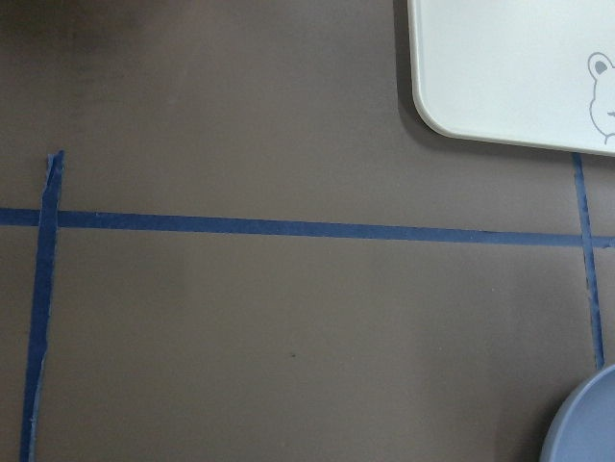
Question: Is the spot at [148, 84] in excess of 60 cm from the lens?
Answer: No

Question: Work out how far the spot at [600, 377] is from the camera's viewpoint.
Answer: 32.0 cm

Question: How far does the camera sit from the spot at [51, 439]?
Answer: 24.0 cm

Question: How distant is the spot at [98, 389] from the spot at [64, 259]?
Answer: 7.6 cm

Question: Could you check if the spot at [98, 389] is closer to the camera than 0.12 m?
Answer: No

